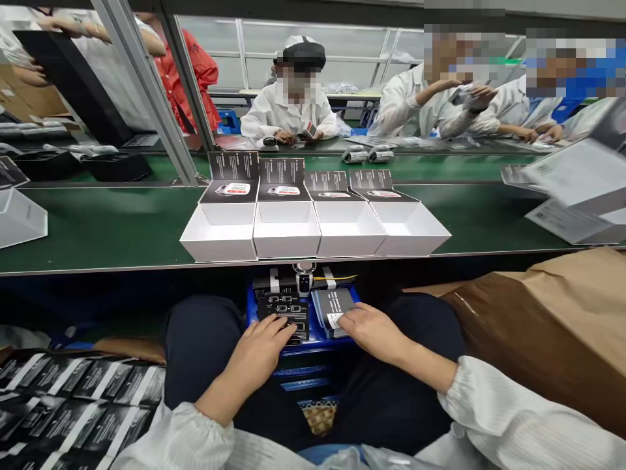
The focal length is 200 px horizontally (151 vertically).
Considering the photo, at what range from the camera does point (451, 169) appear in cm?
167.8

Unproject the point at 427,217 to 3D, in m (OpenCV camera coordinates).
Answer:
(0.221, -0.047, 0.423)

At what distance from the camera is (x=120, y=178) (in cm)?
57.5

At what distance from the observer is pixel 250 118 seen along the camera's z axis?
3.457 ft

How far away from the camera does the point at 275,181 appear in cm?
51.3

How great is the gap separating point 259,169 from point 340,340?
574 millimetres

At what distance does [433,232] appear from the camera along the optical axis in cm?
38.8

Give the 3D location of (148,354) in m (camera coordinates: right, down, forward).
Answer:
(-0.482, 0.463, 0.555)

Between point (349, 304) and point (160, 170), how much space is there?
1.12 meters

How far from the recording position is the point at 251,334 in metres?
0.34

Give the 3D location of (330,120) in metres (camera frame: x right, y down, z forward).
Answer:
(0.091, -0.836, 1.112)

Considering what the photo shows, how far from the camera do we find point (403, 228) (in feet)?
1.28

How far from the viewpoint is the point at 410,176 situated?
5.234ft

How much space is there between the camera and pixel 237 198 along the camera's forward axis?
0.42 meters
